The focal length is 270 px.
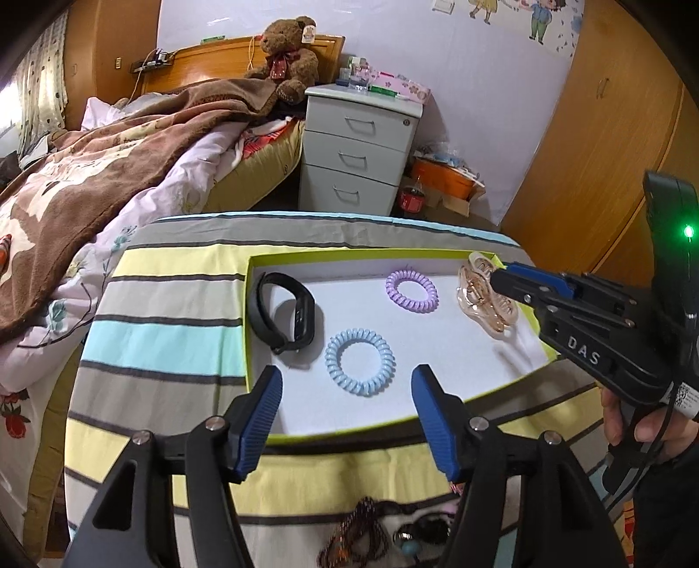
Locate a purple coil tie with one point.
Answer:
[411,291]

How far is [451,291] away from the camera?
0.278 meters

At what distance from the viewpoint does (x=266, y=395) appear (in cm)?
9.6

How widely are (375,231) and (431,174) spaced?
3.012 feet

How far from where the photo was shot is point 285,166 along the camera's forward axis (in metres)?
0.847

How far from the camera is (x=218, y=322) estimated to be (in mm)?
209

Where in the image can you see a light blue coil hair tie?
(361,363)

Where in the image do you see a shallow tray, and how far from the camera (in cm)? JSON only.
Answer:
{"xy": [350, 254], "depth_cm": 24.5}

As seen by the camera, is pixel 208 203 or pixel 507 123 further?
pixel 507 123

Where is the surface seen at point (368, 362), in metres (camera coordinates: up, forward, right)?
(-0.049, 0.208, 0.018)

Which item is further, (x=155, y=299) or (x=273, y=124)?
(x=273, y=124)

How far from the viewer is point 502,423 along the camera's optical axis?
0.625ft

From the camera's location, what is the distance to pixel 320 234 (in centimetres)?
30.0

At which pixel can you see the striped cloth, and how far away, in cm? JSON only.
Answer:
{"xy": [166, 306], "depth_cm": 20.8}

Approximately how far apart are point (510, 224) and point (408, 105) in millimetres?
807

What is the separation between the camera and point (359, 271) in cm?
26.2

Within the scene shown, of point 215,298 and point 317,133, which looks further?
point 317,133

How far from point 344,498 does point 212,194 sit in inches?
26.86

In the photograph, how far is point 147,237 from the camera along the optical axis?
0.259 metres

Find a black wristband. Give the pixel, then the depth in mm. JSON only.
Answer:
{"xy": [284, 315], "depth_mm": 224}

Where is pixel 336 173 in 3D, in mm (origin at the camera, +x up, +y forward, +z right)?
(482, 936, -34)

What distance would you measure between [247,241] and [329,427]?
209mm

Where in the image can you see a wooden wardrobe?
(590, 153)
